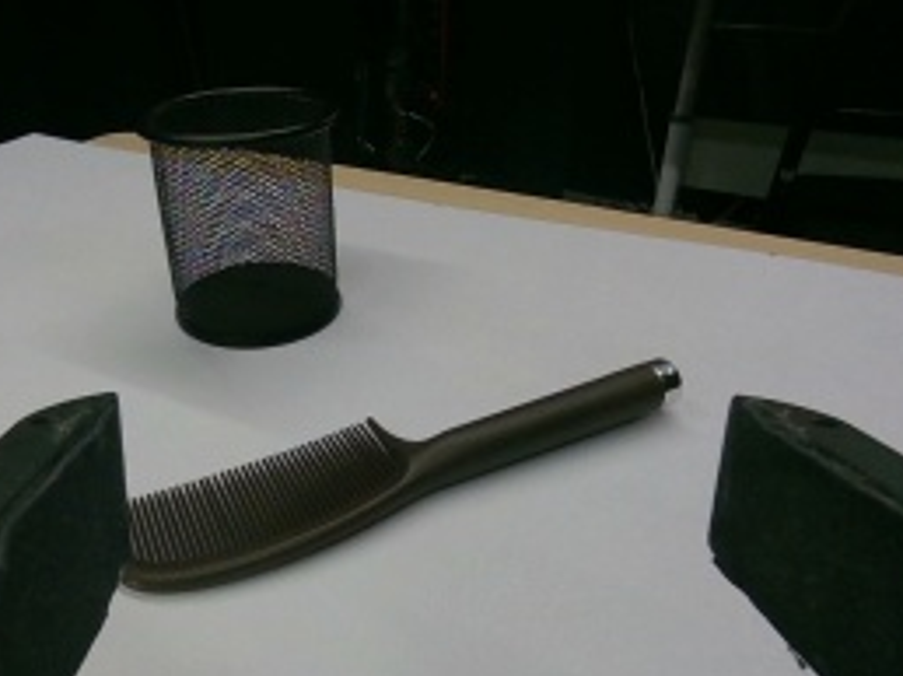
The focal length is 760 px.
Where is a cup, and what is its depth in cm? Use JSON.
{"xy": [236, 138], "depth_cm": 29.8}
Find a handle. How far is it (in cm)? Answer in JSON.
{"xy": [607, 401], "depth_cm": 28.2}
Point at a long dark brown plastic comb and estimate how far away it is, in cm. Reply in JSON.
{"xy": [222, 527], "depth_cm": 25.1}
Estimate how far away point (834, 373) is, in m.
0.322
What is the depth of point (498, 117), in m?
1.874
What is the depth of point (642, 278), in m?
0.402
